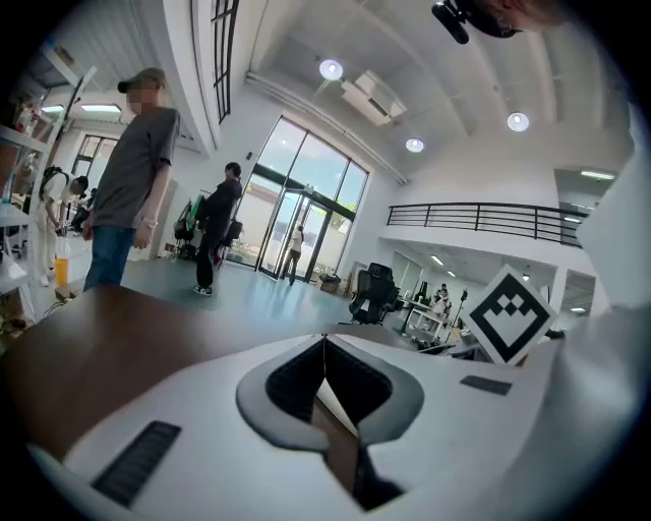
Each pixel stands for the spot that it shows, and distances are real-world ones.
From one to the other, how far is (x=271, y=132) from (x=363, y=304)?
4795 mm

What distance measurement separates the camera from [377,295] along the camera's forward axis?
2.00 meters

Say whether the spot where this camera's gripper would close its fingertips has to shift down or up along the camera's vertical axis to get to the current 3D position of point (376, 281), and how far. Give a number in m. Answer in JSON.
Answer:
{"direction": "down", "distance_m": 0.238}

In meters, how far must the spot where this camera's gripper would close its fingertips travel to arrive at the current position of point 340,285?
5.12

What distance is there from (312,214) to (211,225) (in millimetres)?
3341

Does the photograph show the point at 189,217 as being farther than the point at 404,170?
No

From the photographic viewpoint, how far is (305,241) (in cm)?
472.5

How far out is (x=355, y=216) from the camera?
526.9cm

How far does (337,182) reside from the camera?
4.82 metres

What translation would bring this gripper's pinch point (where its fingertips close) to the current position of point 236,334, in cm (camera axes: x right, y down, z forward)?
(-29.8, 19.1, 32.3)

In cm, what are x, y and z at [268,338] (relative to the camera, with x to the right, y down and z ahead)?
(-20.0, 27.7, 48.7)

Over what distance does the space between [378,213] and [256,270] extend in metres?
4.67

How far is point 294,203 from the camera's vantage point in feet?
14.10

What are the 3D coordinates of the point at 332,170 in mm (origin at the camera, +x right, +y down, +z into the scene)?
(234, -2959, 4646)

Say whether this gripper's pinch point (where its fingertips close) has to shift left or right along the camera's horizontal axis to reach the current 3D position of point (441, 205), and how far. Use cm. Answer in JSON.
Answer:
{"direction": "right", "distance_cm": 357.3}

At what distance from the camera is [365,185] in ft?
17.13

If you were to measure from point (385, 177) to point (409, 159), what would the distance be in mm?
1443

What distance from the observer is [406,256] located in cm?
644.9

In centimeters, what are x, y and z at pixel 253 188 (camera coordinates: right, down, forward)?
(-190.3, -190.3, 367.4)

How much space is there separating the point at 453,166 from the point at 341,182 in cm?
382.6

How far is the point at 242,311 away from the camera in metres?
1.84

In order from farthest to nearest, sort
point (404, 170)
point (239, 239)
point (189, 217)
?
1. point (404, 170)
2. point (239, 239)
3. point (189, 217)

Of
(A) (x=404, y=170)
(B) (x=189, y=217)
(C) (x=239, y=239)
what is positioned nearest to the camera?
(B) (x=189, y=217)

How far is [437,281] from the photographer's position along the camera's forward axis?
6.44m

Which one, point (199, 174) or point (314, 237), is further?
point (314, 237)

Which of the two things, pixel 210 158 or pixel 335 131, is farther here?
pixel 335 131

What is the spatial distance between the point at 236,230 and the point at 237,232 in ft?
0.17
